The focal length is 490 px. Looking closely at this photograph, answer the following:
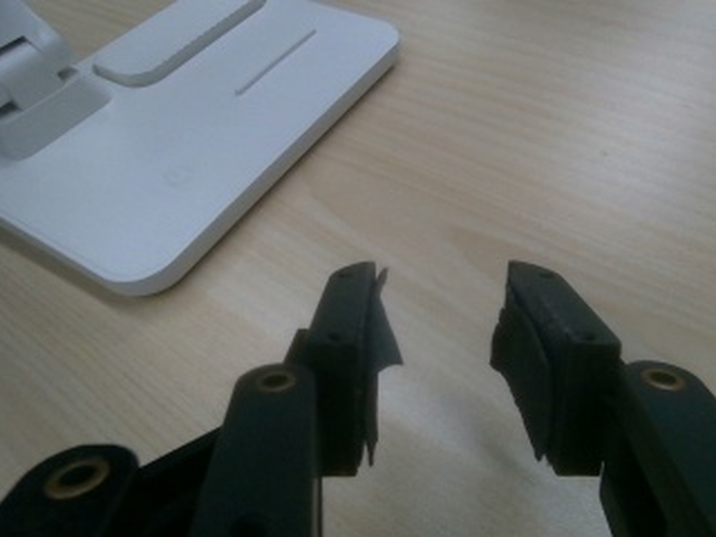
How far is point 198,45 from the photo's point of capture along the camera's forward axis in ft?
0.75

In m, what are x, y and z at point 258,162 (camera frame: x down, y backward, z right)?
(-0.039, -0.182, -0.036)

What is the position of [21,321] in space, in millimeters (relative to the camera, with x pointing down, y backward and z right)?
(17, -170, -111)

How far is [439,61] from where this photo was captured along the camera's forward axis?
232 mm

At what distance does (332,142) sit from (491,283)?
0.308 feet

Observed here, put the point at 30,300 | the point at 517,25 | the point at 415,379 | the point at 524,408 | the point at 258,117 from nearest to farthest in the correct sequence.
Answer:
1. the point at 524,408
2. the point at 415,379
3. the point at 30,300
4. the point at 258,117
5. the point at 517,25

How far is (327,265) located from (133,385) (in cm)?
6.9

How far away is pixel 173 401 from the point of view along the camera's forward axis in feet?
0.47

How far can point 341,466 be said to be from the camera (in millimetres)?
75

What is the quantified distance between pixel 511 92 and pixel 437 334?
0.13 m

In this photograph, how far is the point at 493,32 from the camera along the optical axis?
0.24 metres

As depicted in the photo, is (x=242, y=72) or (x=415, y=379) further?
(x=242, y=72)

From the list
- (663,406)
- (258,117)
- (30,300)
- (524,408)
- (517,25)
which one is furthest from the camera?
(517,25)

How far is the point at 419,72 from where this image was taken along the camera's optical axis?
22.9 cm

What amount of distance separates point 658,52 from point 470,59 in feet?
0.29

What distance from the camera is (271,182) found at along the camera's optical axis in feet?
0.61

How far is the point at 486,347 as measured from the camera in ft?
0.46

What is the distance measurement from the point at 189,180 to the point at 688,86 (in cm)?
21.0

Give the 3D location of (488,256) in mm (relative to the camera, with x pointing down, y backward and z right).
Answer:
(-4, -160, 44)

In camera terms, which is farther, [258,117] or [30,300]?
[258,117]

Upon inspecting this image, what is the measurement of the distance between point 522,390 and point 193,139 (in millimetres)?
160

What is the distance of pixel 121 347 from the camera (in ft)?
0.52

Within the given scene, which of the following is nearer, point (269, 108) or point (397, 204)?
point (397, 204)
